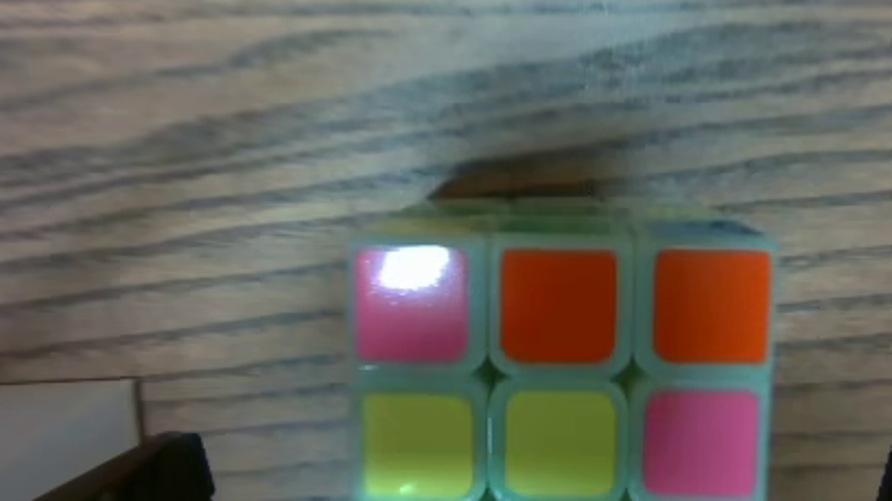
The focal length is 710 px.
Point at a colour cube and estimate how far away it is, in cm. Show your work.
Location: (562, 316)
Edges: (355, 404), (770, 404)
Apparent size = 770 − 355 = 415 px
Actual size ≈ 5.4 cm
Distance = focal length × actual size ÷ apparent size = 710 × 5.4 ÷ 415 = 9.2 cm
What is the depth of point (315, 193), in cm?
14.6
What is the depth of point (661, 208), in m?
0.145
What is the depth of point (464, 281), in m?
0.090
